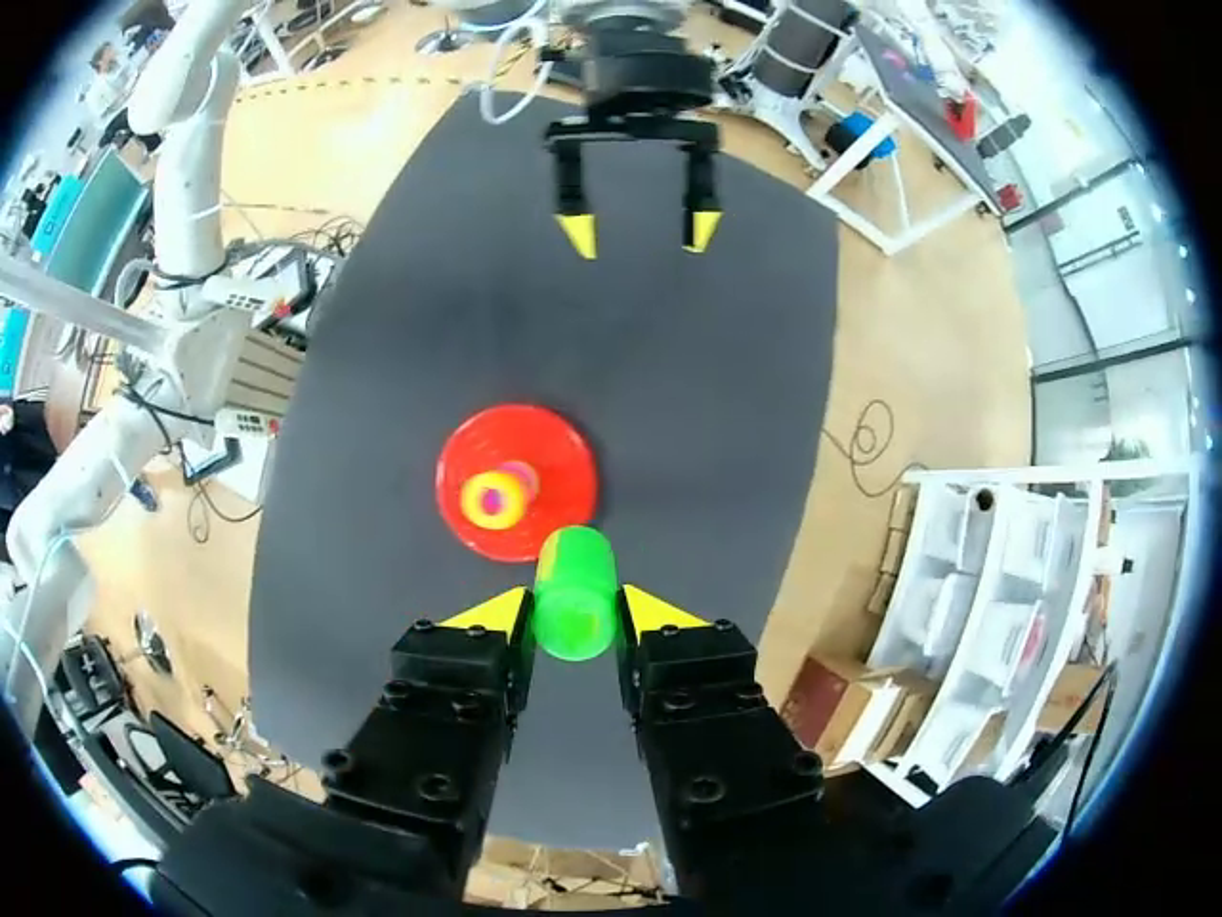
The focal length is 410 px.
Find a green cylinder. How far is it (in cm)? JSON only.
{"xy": [575, 577], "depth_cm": 10.5}
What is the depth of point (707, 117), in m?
1.267
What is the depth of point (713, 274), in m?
0.469
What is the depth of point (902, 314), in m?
1.296
